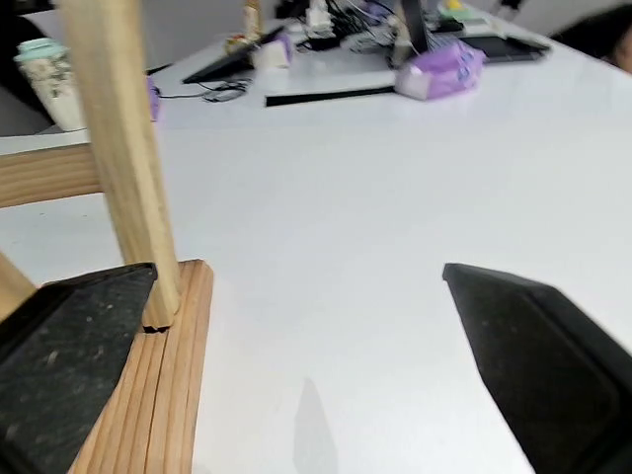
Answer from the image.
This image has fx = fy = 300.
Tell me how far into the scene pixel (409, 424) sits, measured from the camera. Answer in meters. 0.162 meters
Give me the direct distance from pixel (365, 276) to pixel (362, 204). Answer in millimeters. 95 millimeters
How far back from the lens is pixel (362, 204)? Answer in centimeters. 30.5 centimeters
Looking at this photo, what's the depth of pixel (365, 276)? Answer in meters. 0.238 meters
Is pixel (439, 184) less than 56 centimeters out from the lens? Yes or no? yes
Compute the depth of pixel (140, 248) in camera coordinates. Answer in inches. 6.3 inches
